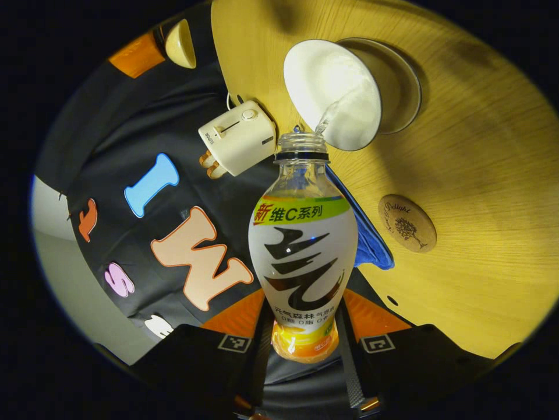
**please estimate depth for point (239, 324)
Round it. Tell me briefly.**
Estimated at 8 cm.

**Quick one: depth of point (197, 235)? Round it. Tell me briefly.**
About 74 cm.

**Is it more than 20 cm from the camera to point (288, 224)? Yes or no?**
No

